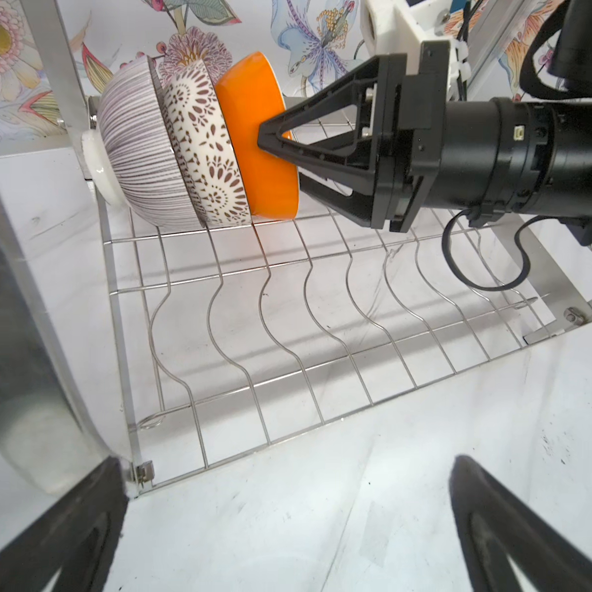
the brown-and-white patterned bowl located at [200, 128] sideways distance from gripper	5 centimetres to the left
in-plane offset from the gripper's centerline to the orange bowl located at [245, 89]	3 centimetres to the left, then 10 centimetres up
the brown-and-white patterned bowl located at [200, 128] offset from the jaw tips along pointing direction	16 centimetres
Vertical gripper aim correction toward the brown-and-white patterned bowl located at [200, 128] (wrist cam)	up
fingertip plane to the orange bowl located at [245, 89]	19 centimetres
